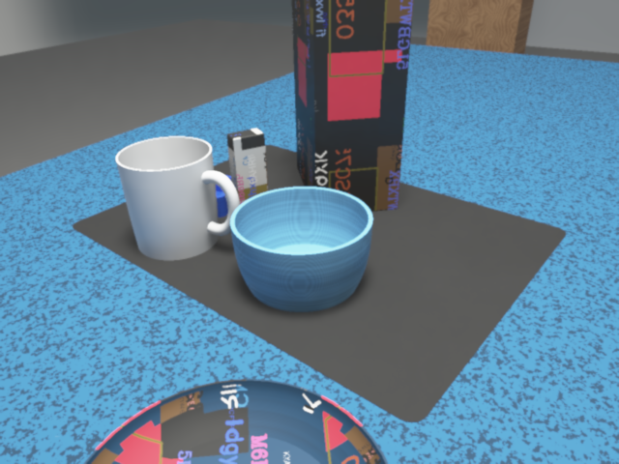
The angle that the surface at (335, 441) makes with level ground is 43 deg.
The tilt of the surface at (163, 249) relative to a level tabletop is 87 deg.
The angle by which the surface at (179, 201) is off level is 89 deg.
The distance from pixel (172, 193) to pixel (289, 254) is 12.5 cm.
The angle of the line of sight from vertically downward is 60 deg.
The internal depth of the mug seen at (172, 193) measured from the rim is 7.9 cm.
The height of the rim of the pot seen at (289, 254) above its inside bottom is 5.0 cm.
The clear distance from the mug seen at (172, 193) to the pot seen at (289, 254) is 1.0 cm.
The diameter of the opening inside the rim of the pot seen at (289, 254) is 10.1 cm.
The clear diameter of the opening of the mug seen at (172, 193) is 7.5 cm.
